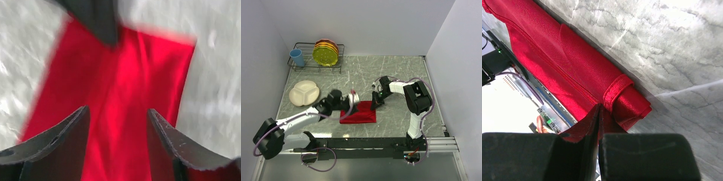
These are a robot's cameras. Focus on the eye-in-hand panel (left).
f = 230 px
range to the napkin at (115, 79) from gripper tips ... 0.12 metres.
